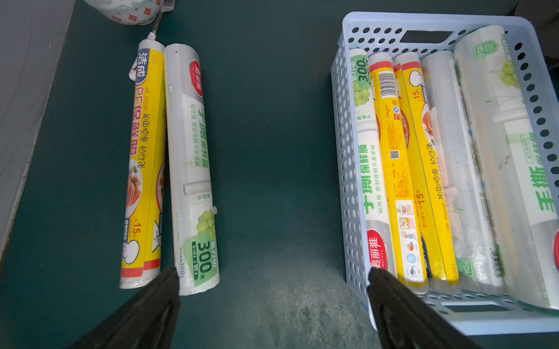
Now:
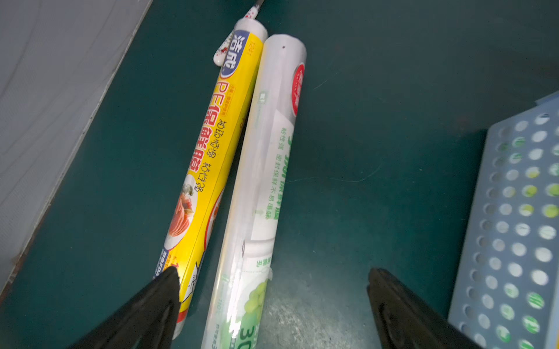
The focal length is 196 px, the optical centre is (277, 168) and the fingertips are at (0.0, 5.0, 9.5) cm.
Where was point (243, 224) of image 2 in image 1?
[179, 174]
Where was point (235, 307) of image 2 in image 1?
[189, 231]
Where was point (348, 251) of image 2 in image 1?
[268, 175]
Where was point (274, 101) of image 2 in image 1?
[179, 88]
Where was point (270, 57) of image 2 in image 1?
[169, 61]
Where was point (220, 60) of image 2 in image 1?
[135, 76]
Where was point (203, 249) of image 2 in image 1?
[158, 211]
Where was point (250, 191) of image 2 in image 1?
[178, 152]
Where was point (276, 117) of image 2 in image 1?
[184, 98]
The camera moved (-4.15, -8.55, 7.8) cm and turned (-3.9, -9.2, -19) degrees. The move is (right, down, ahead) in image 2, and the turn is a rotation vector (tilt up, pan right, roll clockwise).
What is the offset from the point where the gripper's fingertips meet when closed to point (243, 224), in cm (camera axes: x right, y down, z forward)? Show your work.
In image 1: (179, 174)
Lens distortion: small
Without the rotation = (179, 174) rotated by (3.9, 9.2, 19) degrees = (220, 135)
Disparity in y = 135 - 224 = -89 px
Pixels from centre = 135 - 168 = -33 px
Depth = (focal length * move down - pixels from centre * move ahead) / disparity = (196 * (-8.55) - (-33) * 7.8) / (-89) = (-1675.8 - (-257.4)) / (-89) = -1418.4 / (-89) = 15.9 cm
Right of the camera ~ -2.7 cm
Down from the camera ~ 4.2 cm
Offset = (right, down, depth) - fingertips = (-2.7, 4.2, 15.9) - (0.0, 5.0, 9.5) = (-2.7, -0.8, 6.4) cm
If I closed now, would that point be between the fingertips? no
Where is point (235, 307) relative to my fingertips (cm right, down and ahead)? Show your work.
In image 1: (189, 231)
Lens distortion: small
Without the rotation = (189, 231) rotated by (3.9, 9.2, 19) degrees = (213, 189)
Disparity in y = 189 - 307 = -118 px
Pixels from centre = 189 - 168 = 21 px
Depth = (focal length * move down - pixels from centre * move ahead) / disparity = (196 * (-8.55) - 21 * 7.8) / (-118) = (-1675.8 - 163.8) / (-118) = -1839.6 / (-118) = 15.6 cm
Right of the camera ~ -3.3 cm
Down from the camera ~ 10.4 cm
Offset = (right, down, depth) - fingertips = (-3.3, 10.4, 15.6) - (0.0, 5.0, 9.5) = (-3.3, 5.4, 6.1) cm
If I closed now, would that point be between the fingertips? no
